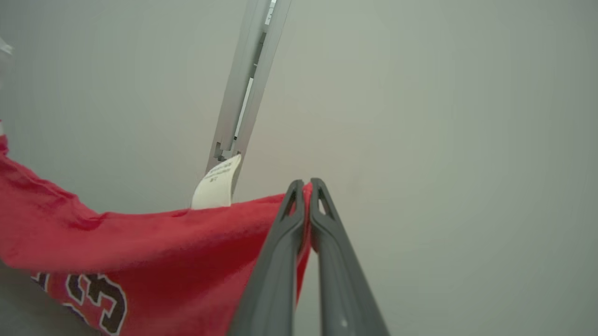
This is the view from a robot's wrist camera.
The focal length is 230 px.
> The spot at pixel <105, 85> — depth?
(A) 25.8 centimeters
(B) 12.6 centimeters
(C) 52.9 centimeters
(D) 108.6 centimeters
C
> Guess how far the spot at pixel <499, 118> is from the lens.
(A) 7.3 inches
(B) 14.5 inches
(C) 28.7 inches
B
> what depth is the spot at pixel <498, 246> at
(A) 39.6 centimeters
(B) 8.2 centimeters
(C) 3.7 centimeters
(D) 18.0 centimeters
A
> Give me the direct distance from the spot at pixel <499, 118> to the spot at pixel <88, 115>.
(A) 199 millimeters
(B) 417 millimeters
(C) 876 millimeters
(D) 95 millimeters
C
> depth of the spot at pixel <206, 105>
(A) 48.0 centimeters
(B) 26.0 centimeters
A
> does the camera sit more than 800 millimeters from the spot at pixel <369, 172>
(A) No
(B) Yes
A
